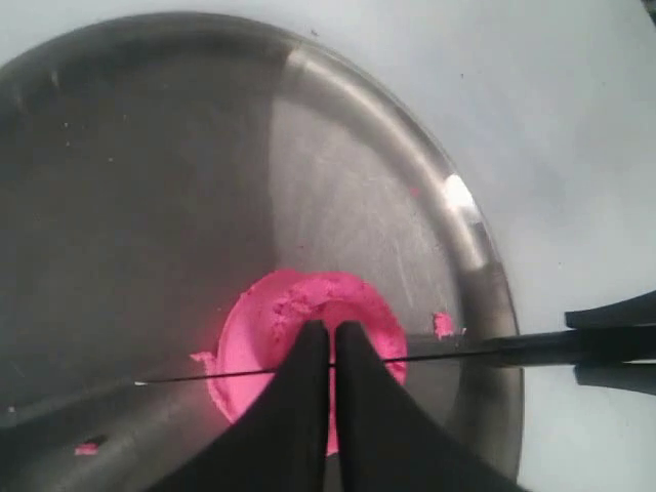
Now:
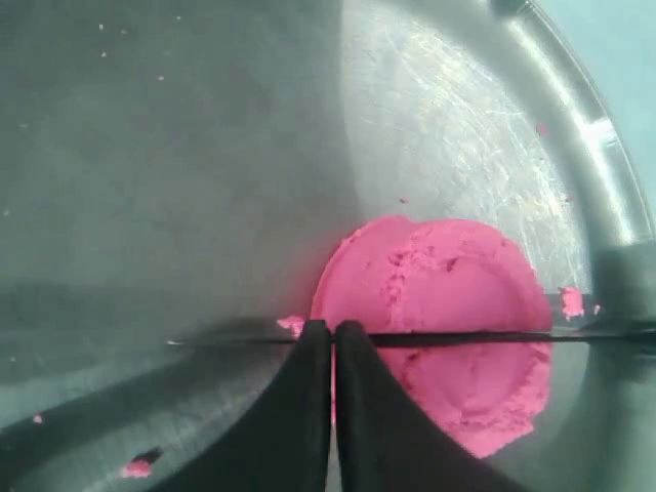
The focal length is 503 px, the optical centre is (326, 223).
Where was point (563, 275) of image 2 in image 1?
[435, 303]
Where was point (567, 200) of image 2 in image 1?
[437, 244]
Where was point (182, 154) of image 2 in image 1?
[126, 216]
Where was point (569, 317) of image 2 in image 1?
[440, 336]
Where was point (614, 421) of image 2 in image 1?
[479, 419]
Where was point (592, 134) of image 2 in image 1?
[453, 195]
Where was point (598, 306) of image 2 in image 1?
[463, 327]
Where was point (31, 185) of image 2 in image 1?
[13, 240]
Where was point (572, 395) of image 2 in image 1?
[444, 398]
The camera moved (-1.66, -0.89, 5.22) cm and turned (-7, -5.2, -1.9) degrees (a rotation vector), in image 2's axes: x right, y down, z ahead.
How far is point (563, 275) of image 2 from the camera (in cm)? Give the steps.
In image 1: (435, 303)
Lens distortion: small
Corrected for the turn = (435, 303) rotated by (7, 5.2, 1.9) degrees = (480, 246)
Parallax in x = 480 - 563 = -83 px
Pixels from centre = 480 - 326 = 154 px
Depth = (focal length * move right - pixels from centre * move ahead) / parallax = (503 * (-1.66) - 154 * 5.22) / (-83) = (-834.98 - 803.88) / (-83) = -1638.86 / (-83) = 19.7 cm
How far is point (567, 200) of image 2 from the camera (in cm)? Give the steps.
In image 1: (437, 244)
Lens distortion: small
Corrected for the turn = (437, 244) rotated by (7, 5.2, 1.9) degrees = (487, 187)
Parallax in x = 487 - 567 = -80 px
Pixels from centre = 487 - 326 = 161 px
Depth = (focal length * move right - pixels from centre * move ahead) / parallax = (503 * (-1.66) - 161 * 5.22) / (-80) = (-834.98 - 840.42) / (-80) = -1675.4 / (-80) = 20.9 cm
